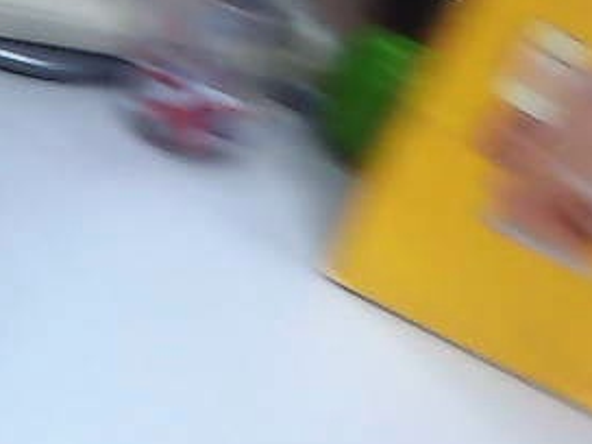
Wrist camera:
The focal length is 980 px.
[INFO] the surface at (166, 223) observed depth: 0.468 m
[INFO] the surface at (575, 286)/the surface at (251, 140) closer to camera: The surface at (575, 286)
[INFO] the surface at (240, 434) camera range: 0.374 m
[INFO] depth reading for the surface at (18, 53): 0.521 m
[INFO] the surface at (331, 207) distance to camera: 0.547 m
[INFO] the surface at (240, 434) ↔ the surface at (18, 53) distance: 0.261 m
